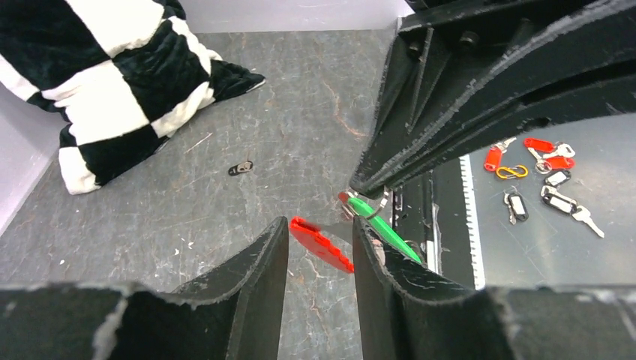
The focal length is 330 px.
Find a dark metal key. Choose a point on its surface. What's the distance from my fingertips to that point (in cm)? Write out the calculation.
Where the fingertips would meet: pixel (318, 221), depth ~ 14.9 cm
Dark metal key: pixel (241, 168), depth ~ 61.4 cm
Ahead = object depth - fingertip depth = 61.4 - 14.9 = 46.5 cm
Right of the fingertips ~ -15.3 cm
Down from the fingertips ~ -4.3 cm
Straight-line distance = sqrt(ahead**2 + right**2 + down**2) = sqrt(46.5**2 + (-15.3)**2 + (-4.3)**2) = 49.1 cm
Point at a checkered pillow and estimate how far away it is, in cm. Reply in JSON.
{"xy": [112, 82], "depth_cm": 55.0}
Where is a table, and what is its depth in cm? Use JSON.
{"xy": [187, 217], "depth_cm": 56.9}
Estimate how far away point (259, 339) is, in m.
0.08
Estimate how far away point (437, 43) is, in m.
0.14
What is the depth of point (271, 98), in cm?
70.6
